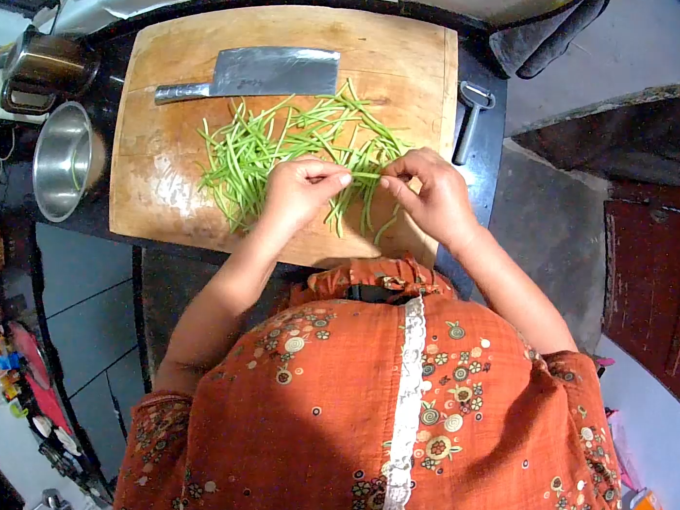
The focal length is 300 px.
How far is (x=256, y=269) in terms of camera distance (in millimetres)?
306

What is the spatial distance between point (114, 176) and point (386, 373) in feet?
2.059

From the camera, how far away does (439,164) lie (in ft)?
0.939

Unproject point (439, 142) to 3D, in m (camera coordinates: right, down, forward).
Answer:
(0.161, -0.180, 0.436)

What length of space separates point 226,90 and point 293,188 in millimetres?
286

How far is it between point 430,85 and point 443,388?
447mm

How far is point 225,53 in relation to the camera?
1.345ft

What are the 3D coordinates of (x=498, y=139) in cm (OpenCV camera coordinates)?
(29.1, -21.1, 45.9)

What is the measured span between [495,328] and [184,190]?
20.30 inches

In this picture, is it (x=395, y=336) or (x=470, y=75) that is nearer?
(x=395, y=336)

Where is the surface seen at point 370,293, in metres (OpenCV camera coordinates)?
(0.033, 0.041, 0.316)

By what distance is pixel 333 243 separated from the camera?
48.5 centimetres

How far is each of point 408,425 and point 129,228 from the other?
2.000 ft

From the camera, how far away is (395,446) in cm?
15.3

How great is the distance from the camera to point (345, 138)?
44.2 cm

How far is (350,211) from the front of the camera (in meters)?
0.465

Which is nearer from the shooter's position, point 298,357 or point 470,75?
point 298,357

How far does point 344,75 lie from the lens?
42.1 cm

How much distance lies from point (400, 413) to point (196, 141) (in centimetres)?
51.3

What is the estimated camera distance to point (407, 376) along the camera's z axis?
0.627 ft
